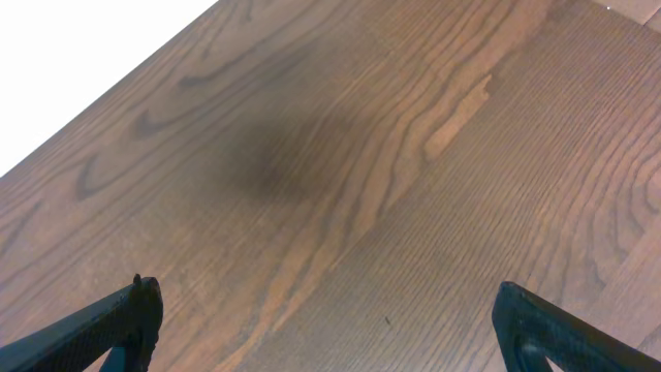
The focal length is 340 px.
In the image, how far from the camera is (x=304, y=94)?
0.379m

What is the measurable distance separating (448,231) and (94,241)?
35.6cm

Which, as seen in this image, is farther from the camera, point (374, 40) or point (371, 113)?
point (374, 40)

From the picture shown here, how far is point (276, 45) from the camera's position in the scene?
40.7 cm

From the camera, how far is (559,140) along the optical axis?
0.328 metres

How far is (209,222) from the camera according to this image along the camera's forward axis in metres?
0.338

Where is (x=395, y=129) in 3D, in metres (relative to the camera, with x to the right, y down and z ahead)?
(0.071, -0.058, 0.351)

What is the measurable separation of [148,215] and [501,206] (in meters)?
0.352

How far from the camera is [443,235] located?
30.9cm

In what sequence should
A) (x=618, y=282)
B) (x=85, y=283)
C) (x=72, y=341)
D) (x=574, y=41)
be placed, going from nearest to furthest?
(x=72, y=341), (x=618, y=282), (x=85, y=283), (x=574, y=41)

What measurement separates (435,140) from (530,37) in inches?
6.69

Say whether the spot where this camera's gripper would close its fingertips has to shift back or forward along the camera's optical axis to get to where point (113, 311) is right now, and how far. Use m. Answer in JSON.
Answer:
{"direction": "back", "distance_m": 0.020}

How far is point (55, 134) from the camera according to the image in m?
0.394

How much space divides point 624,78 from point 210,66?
1.495ft

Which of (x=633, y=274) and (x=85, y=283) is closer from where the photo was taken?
(x=633, y=274)

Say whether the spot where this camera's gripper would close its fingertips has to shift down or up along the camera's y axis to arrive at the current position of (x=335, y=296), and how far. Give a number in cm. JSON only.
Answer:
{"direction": "down", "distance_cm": 6.5}

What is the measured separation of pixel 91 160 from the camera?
0.378m

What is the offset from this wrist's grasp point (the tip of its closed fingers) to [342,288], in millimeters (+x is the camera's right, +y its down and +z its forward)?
(14, 59, 208)

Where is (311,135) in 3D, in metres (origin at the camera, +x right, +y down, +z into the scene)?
(-0.017, -0.052, 0.359)

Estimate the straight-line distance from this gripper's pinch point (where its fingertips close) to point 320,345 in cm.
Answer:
22.0

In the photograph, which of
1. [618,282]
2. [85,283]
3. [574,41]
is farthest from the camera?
[574,41]

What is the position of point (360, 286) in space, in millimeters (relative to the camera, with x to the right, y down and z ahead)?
(30, 92, 302)

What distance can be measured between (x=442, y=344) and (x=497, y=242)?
103mm

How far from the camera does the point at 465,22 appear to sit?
38.9 cm

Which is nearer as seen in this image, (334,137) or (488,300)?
(488,300)

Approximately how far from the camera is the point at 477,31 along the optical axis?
383 millimetres

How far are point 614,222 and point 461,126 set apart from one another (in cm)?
15.9
